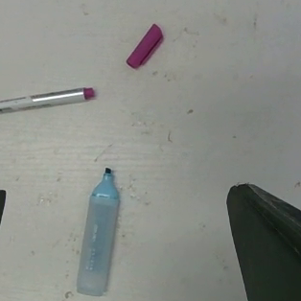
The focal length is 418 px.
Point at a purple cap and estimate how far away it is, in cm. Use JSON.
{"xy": [145, 45], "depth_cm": 36.5}
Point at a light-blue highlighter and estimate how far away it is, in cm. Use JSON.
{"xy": [98, 233], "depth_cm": 34.0}
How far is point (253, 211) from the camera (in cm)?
12.1
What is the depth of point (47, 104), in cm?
36.9
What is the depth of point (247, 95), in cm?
35.8
